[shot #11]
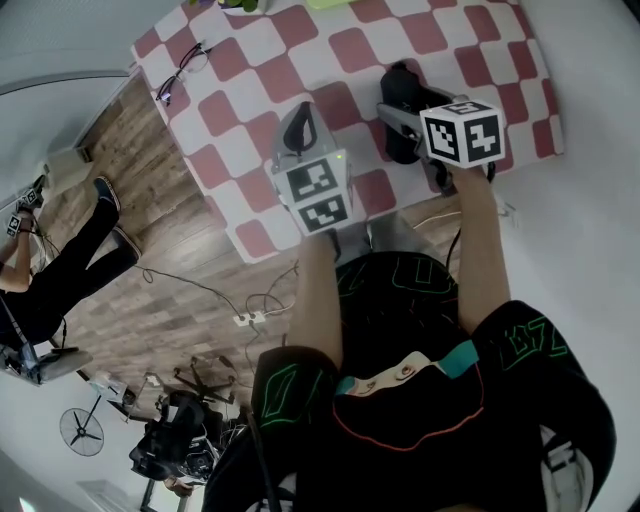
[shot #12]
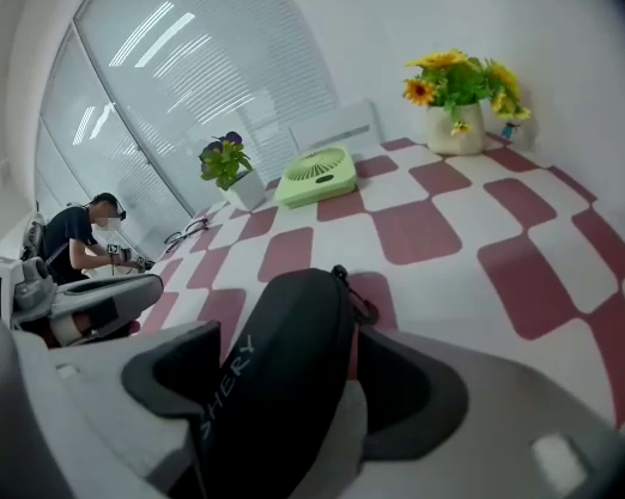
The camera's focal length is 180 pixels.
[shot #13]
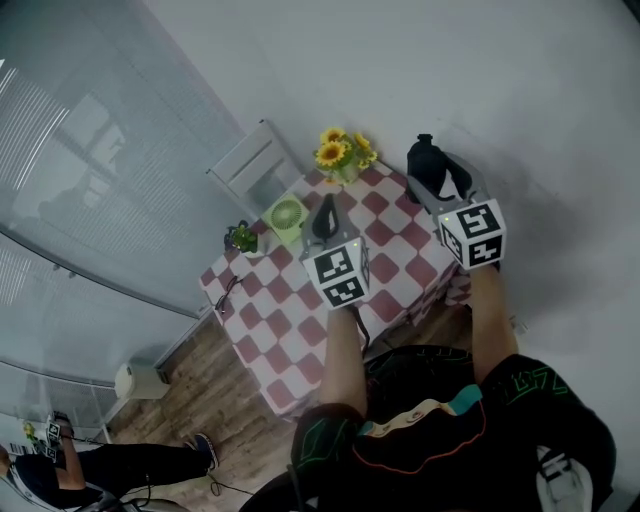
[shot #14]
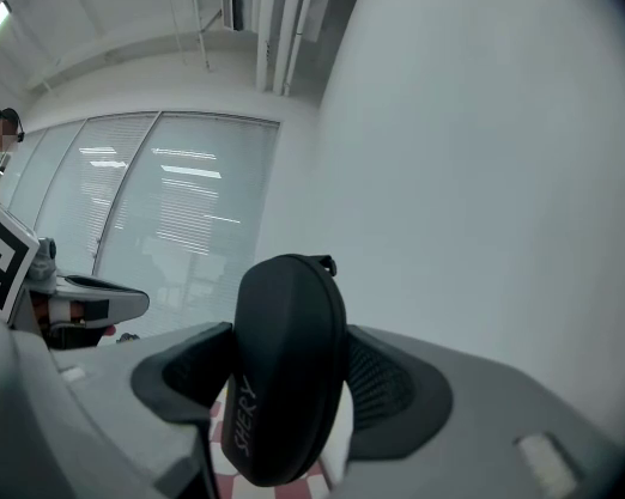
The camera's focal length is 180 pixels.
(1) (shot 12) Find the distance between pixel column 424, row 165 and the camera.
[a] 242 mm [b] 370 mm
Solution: a
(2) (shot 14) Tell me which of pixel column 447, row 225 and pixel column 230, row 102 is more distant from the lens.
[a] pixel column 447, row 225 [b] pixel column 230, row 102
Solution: b
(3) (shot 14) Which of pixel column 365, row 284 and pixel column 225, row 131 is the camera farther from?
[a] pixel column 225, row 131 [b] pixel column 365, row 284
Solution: a
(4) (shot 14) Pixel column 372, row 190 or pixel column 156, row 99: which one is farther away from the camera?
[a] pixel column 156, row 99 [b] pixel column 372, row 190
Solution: a
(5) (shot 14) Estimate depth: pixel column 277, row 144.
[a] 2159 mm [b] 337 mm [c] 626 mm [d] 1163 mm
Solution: d
